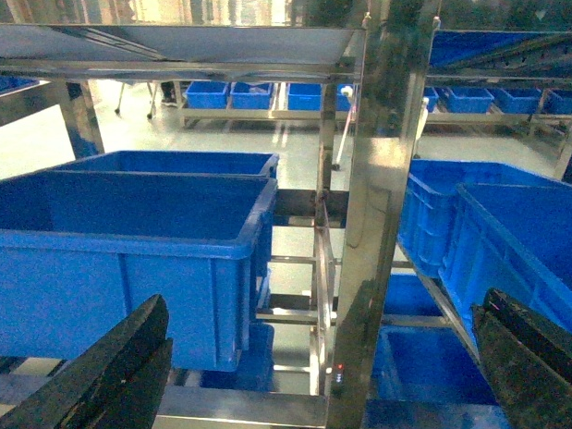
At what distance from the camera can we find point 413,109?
22.3 cm

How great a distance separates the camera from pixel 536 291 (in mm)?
355

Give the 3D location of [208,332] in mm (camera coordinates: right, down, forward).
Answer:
(-87, 133, 418)

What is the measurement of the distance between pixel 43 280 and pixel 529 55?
0.584m

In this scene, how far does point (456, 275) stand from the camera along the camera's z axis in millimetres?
574

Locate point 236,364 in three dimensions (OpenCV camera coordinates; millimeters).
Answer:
(-60, 181, 446)

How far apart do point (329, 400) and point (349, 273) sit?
15.6 cm

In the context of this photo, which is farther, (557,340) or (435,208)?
(435,208)

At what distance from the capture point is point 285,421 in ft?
1.283

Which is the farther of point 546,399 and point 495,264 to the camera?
point 495,264

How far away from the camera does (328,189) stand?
41.71 inches

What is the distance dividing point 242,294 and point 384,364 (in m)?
0.521

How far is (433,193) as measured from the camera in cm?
65.2

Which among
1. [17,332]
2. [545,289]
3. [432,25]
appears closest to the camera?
[432,25]

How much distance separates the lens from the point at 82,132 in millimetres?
1043

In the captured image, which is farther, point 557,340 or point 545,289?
point 545,289

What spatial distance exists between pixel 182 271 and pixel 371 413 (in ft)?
0.842

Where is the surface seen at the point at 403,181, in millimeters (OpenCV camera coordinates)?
(79, -22, 250)

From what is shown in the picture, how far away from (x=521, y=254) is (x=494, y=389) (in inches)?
13.76

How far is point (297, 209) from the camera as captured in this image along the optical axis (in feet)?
3.550

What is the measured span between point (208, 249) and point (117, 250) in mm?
94

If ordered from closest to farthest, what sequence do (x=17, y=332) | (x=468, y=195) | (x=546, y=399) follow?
(x=546, y=399)
(x=17, y=332)
(x=468, y=195)

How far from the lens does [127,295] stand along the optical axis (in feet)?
1.344
